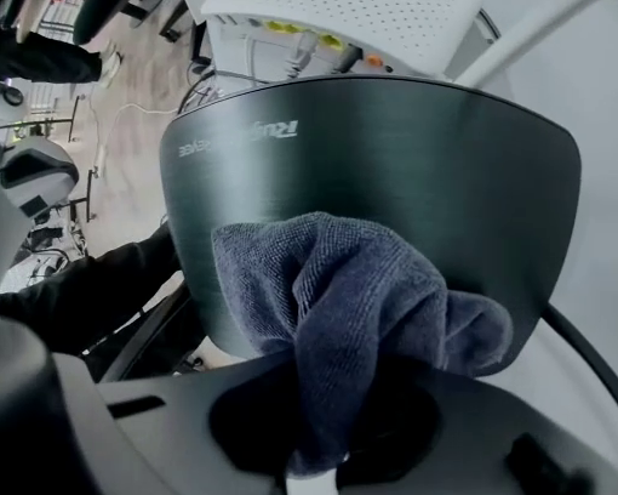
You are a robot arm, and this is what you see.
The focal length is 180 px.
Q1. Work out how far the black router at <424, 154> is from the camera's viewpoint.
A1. I'd estimate 6.3 centimeters.

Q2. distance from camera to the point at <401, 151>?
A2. About 6.5 centimeters.

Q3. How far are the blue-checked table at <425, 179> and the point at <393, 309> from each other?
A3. I can't find the blue-checked table in this picture.

